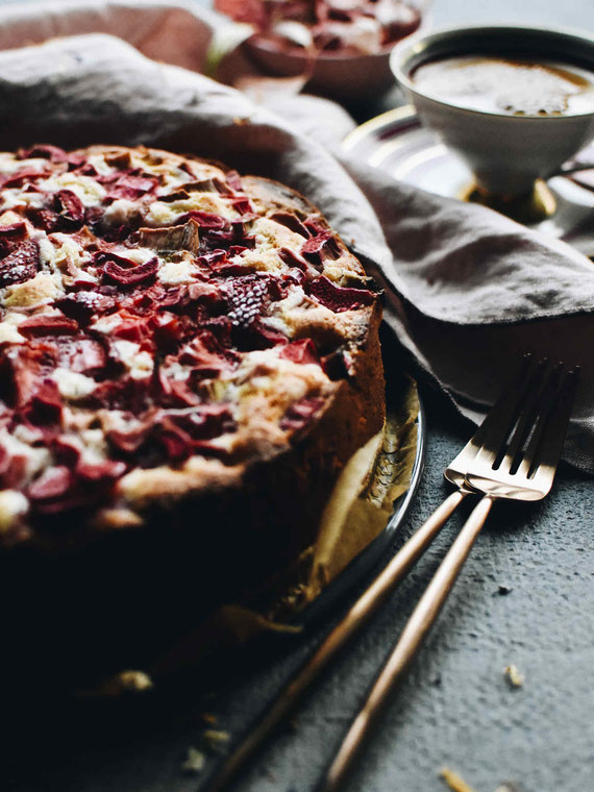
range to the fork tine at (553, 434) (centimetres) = 39.5
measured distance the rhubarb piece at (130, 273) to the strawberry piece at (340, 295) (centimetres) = 7.2
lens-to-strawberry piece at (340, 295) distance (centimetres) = 38.4
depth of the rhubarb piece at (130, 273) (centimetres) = 39.1
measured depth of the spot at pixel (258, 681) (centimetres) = 33.8
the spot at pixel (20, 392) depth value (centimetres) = 34.5
